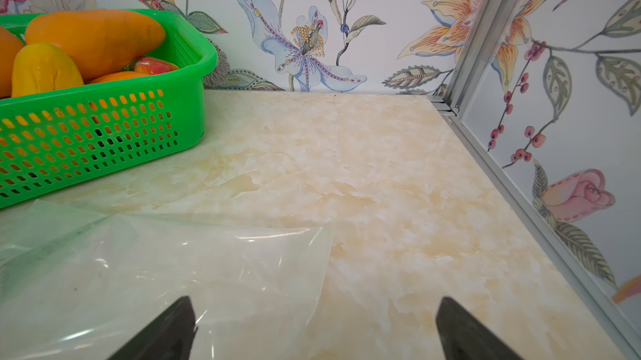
**keeping the gripper still, which horizontal direction in the frame should the large orange mango located at [103, 38] go to line up with it?**
Right

**Should the gripper go up or down in the frame to retreat from the yellow mango located at [44, 71]?**
Down

**Suppose the gripper extends 4 in forward. Do the fingertips end up beyond the point level with the green basket located at [63, 137]? Return a boolean.**
False

**Is the green basket located at [63, 137] offset to the left relative to the end effector? Return a boolean.**
True

**Is the claw currently positioned right of the yellow mango located at [44, 71]? Return a boolean.**
True

**i'm wondering: would 5 in forward take the fingertips past the large orange mango located at [103, 38]? Return a boolean.**
False

